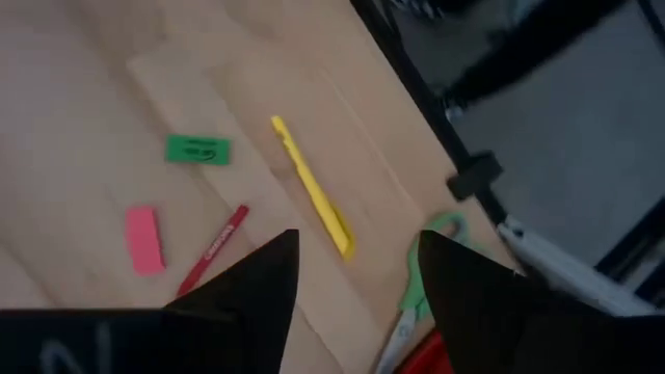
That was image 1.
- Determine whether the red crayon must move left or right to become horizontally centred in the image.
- Right
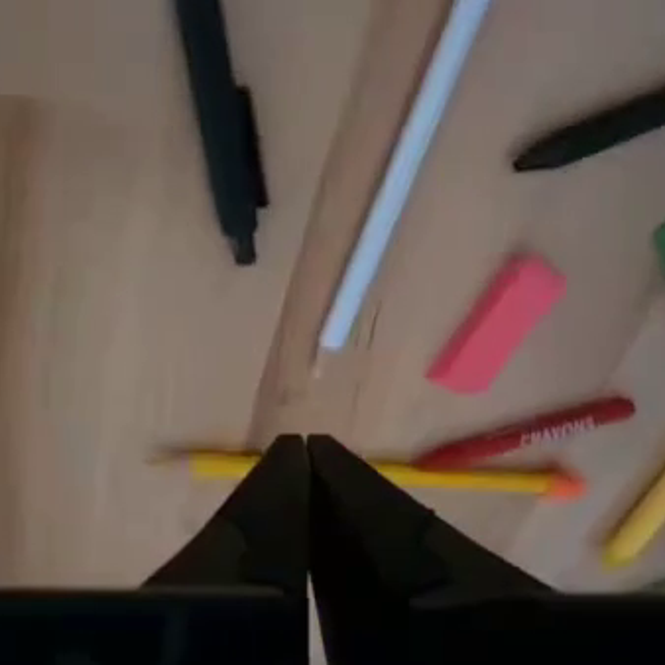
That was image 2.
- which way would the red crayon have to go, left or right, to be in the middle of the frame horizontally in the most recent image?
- Left
